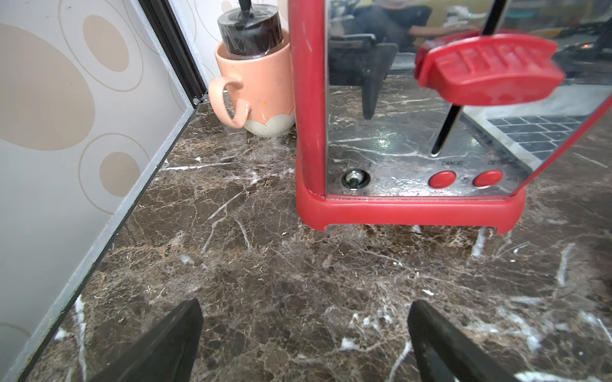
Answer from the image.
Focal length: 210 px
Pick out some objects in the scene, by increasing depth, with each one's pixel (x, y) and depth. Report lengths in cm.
1. red toaster: [406, 113], 10.7 cm
2. black cylindrical object: [257, 32], 20.7 cm
3. pink mug: [259, 89], 23.2 cm

